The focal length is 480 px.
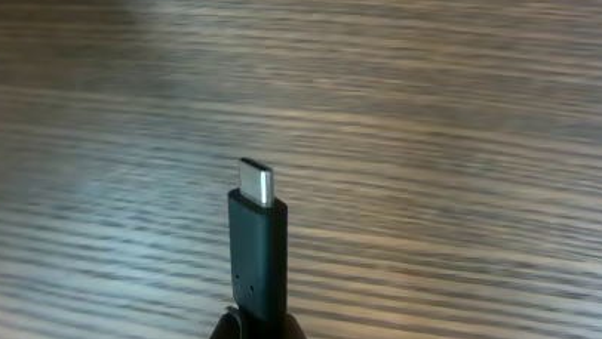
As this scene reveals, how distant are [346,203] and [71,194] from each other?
9.2 centimetres

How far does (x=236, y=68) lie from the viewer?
12.8 cm

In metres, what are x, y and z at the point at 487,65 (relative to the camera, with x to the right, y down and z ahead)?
(0.043, -0.024, 0.115)

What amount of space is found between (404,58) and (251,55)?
0.127 feet

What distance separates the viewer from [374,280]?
144 mm

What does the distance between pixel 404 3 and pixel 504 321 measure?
0.092m

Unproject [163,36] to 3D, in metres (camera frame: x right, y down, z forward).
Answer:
(-0.038, -0.037, 0.128)

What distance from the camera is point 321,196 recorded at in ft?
0.449

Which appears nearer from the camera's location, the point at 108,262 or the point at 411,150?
the point at 411,150

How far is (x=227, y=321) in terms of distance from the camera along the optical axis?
0.087 meters

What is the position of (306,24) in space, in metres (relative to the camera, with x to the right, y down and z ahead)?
(0.001, -0.036, 0.120)

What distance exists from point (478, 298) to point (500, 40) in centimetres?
7.1

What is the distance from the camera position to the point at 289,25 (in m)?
0.121

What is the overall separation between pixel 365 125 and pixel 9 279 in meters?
0.150

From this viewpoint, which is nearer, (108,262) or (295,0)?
(295,0)

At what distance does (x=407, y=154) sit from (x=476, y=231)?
0.028 metres

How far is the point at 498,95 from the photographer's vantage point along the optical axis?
117mm

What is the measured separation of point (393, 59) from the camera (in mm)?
119

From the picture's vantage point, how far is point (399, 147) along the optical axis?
0.127 meters

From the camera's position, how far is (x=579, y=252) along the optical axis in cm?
12.8
